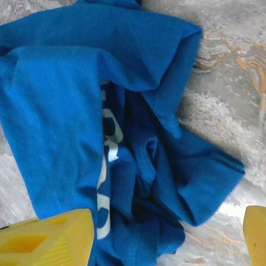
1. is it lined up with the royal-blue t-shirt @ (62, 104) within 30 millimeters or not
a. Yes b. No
b. No
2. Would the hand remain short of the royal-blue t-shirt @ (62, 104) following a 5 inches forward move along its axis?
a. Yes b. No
b. No
